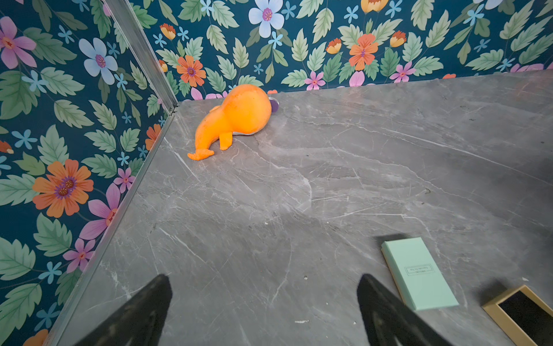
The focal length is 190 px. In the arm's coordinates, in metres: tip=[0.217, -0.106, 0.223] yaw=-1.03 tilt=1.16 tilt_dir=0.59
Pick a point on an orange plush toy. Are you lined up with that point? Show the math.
Orange plush toy: pixel (240, 117)
Spot straight below the gripper: (283, 323)
Gap right in the picture ≈ -0.075 m
Gap up in the picture ≈ 0.345 m
Picture right, in the arm's axes = (cos(yaw), sin(yaw)) = (cos(-1.03), sin(-1.03)) = (0.515, -0.857)
Picture up, in the arm's axes = (-sin(yaw), cos(yaw)) = (0.857, 0.515)
Move = gap right × picture right + gap up × picture up = -0.075 × (0.515, -0.857) + 0.345 × (0.857, 0.515) = (0.257, 0.242) m
Goal = tip + move = (0.217, -0.106) + (0.257, 0.242) = (0.474, 0.136) m
Length of the move = √(0.257² + 0.242²) = 0.353 m
Lined up (within 0.02 m)? 0.353 ≥ 0.02, so no
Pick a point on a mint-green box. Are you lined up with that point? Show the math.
Mint-green box: pixel (425, 291)
Spot straight below the gripper: (283, 323)
Gap right in the picture ≈ 0.178 m
Gap up in the picture ≈ 0.027 m
Picture right, in the arm's axes = (cos(yaw), sin(yaw)) = (cos(-1.03), sin(-1.03)) = (0.515, -0.857)
Picture up, in the arm's axes = (-sin(yaw), cos(yaw)) = (0.857, 0.515)
Move = gap right × picture right + gap up × picture up = 0.178 × (0.515, -0.857) + 0.027 × (0.857, 0.515) = (0.115, -0.139) m
Goal = tip + move = (0.217, -0.106) + (0.115, -0.139) = (0.332, -0.245) m
Length of the move = √(0.115² + (-0.139)²) = 0.180 m
Lined up (within 0.02 m)? 0.180 ≥ 0.02, so no
